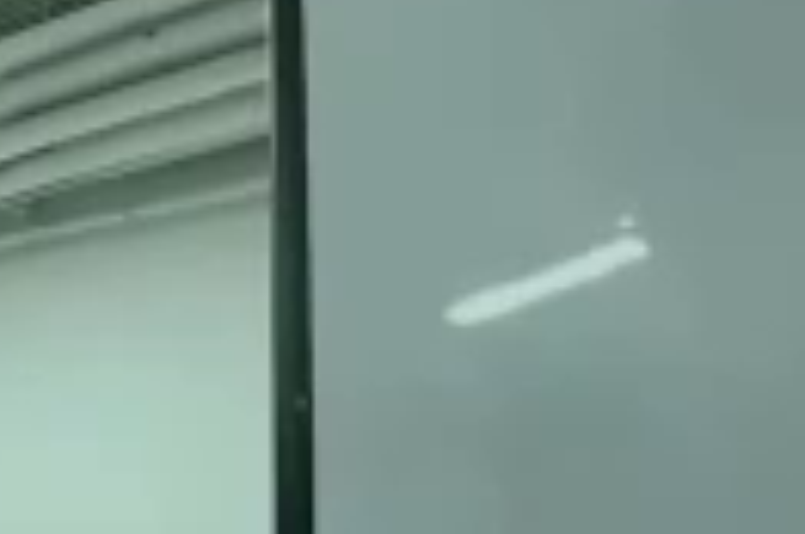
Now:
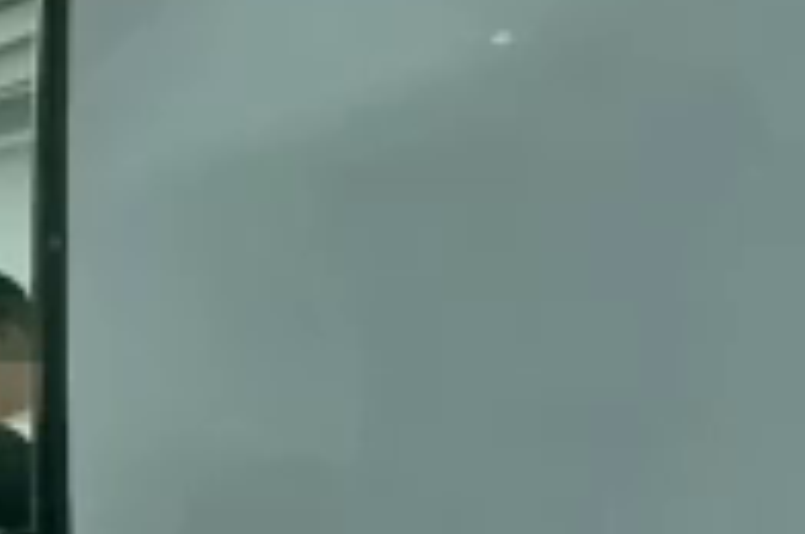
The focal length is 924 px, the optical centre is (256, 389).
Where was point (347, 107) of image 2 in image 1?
[625, 293]
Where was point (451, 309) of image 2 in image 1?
[736, 497]
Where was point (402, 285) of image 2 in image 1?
[686, 470]
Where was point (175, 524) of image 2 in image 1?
out of view
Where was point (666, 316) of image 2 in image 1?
out of view
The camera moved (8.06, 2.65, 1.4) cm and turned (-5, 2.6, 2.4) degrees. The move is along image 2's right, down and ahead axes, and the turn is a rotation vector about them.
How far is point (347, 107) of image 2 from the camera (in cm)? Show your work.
Match in image 1: (625, 293)
Lens distortion: too large to triangulate
Depth by eye ≈ 28.9 cm
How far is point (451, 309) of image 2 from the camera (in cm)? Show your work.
Match in image 1: (736, 497)
Lens distortion: too large to triangulate
Depth by eye ≈ 26.0 cm
